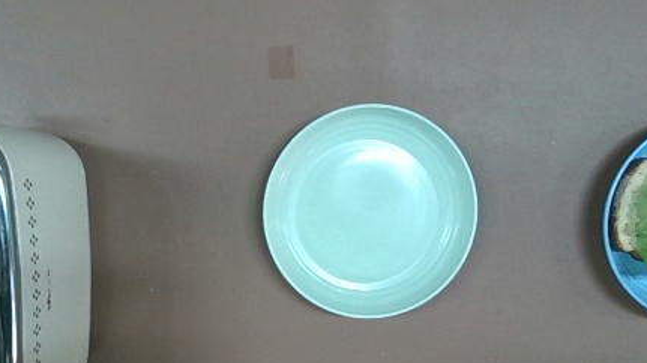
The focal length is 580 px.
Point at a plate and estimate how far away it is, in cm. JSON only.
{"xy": [370, 209], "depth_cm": 55.6}
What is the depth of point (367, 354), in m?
0.580
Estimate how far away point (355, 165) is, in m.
0.550
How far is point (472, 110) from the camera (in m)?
0.553
